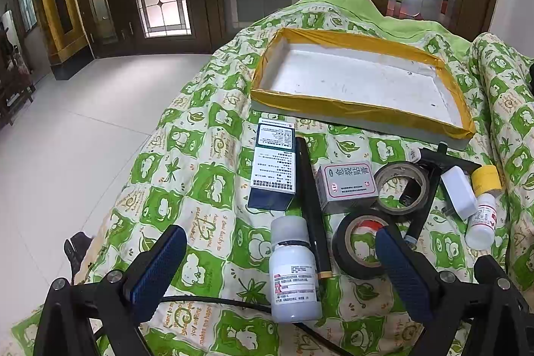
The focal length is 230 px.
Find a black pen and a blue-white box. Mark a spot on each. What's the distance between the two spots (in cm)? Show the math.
Black pen: at (312, 209), depth: about 19.1 cm
Blue-white box: at (274, 167), depth: about 18.2 cm
Offset across the image: about 4.8 cm
Depth offset = 19.1 - 18.2 = 0.9 cm
Distance = sqrt(offset across the image^2 + depth offset^2) = sqrt(4.8^2 + 0.9^2) = 4.9 cm
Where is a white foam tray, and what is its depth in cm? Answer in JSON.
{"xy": [360, 81], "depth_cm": 33.1}
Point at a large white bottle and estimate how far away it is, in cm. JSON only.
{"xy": [294, 276], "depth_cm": 13.6}
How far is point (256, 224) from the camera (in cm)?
18.8
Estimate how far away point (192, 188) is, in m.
0.197
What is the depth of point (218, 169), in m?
0.208
